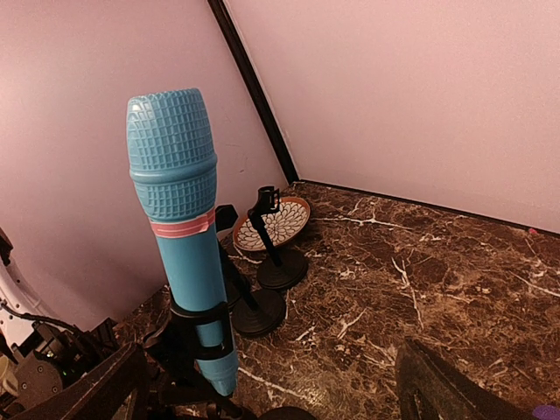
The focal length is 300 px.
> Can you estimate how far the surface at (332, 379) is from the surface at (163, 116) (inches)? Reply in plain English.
~16.4in
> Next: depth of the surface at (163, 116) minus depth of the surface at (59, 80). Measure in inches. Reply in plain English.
Looks like -16.4in.
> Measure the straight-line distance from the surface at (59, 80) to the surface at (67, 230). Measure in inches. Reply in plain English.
approx 14.3in
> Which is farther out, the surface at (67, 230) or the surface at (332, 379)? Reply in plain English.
The surface at (67, 230) is the farther one.
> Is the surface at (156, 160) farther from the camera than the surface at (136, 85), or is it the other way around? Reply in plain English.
The surface at (136, 85) is further.
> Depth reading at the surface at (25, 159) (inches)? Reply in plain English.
I'd estimate 20.7in.
